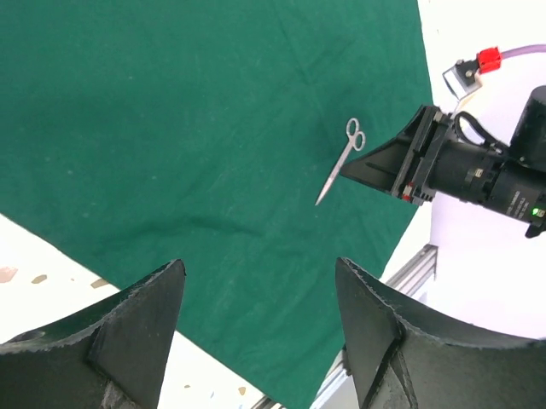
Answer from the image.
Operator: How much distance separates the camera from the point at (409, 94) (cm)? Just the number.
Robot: 55.8
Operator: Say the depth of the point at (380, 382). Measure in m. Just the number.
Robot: 0.090
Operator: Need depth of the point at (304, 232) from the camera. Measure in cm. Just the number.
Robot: 42.9
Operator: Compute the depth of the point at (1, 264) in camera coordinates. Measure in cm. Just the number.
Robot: 21.5
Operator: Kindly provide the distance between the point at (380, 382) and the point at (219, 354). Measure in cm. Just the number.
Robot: 30.7
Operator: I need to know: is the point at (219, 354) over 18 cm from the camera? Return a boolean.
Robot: true
